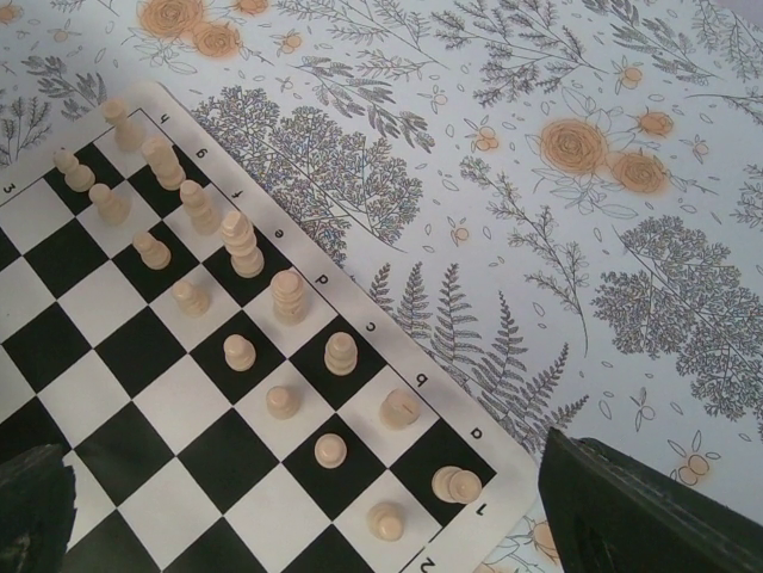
the board at column 8, row 340 along-axis offset from the fingertips: 164 mm.
lateral correction for the board at column 8, row 340: Left by 170 mm.
